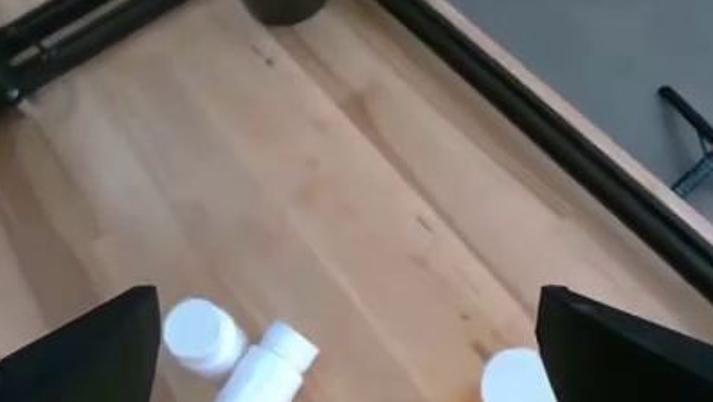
1. Point <152, 82> closer than point <85, 287>?
No.
2. From where the camera stands, is point <510, 17> or point <8, 325> closer?
Point <8, 325>.
3. Quick check: how far is point <510, 17> from point <8, 325> (inches)?
59.9 inches.
